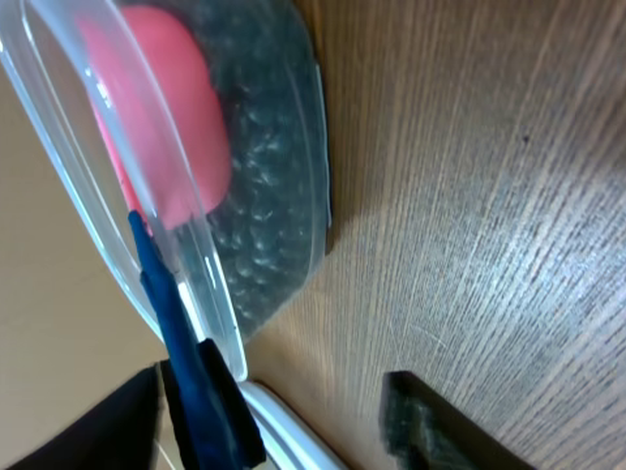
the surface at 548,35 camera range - 9 cm.
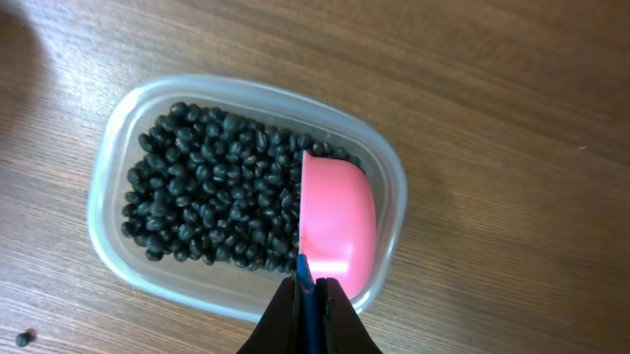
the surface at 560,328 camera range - 25 cm.
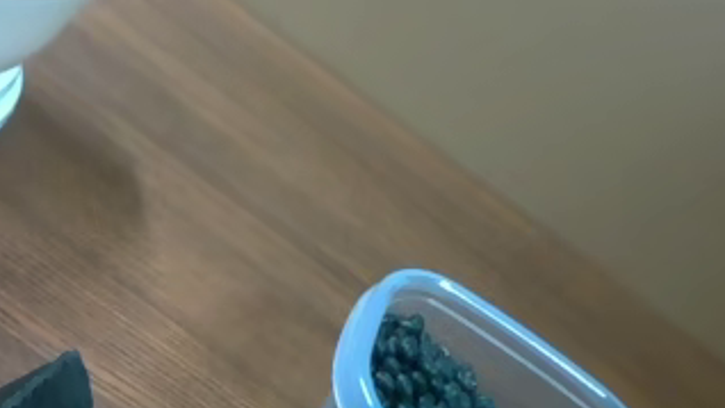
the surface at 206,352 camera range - 34 cm.
